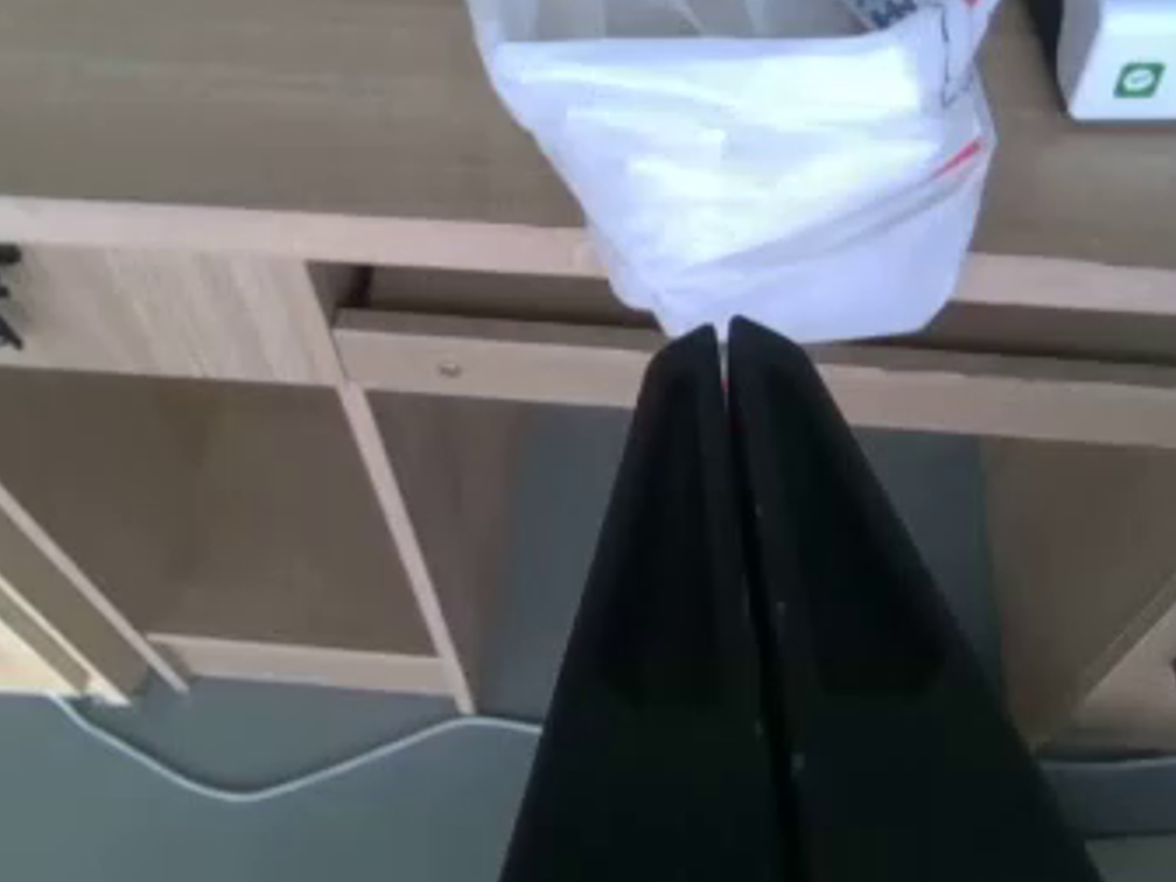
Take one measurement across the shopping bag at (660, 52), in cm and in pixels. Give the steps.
Real size: about 16.4 cm
Edges: (481, 52), (978, 52)
Size in pixels = 978 - 481 = 497 px
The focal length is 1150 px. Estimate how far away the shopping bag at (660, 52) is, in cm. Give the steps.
Depth = focal length * real size / size in pixels = 1150 * 16.4 / 497 = 37.9 cm
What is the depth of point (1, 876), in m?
0.935
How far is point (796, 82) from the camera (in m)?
0.353
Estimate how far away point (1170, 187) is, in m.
0.453
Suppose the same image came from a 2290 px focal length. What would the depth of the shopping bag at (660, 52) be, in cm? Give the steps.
Depth = focal length * real size / size in pixels = 2290 * 16.4 / 497 = 75.6 cm
